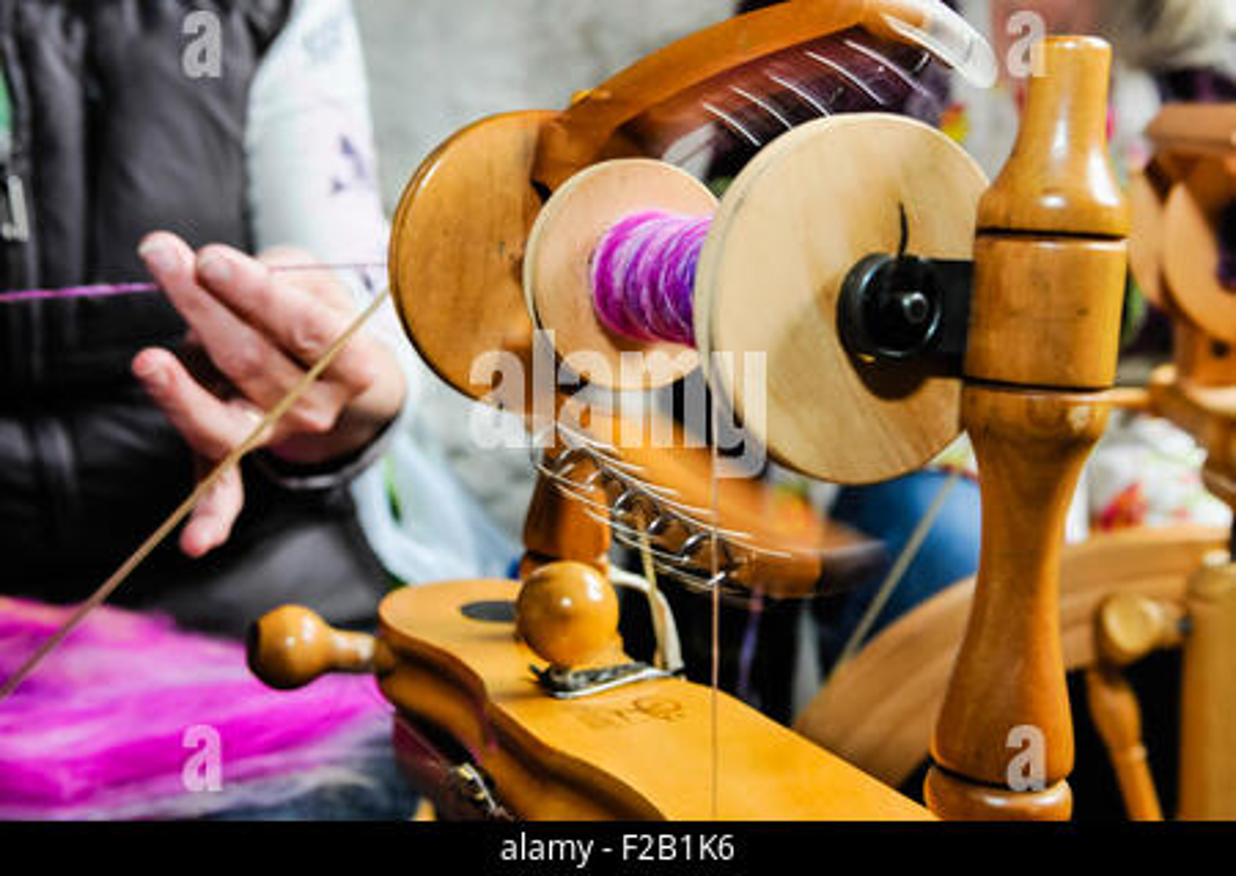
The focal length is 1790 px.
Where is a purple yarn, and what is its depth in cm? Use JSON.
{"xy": [649, 275], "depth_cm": 64.8}
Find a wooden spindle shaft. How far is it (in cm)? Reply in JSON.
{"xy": [1031, 435], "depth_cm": 56.1}
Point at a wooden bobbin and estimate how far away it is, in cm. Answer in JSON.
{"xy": [784, 286], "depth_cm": 55.8}
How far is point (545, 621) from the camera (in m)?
0.657
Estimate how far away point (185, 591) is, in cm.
92.4
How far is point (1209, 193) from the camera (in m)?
0.868
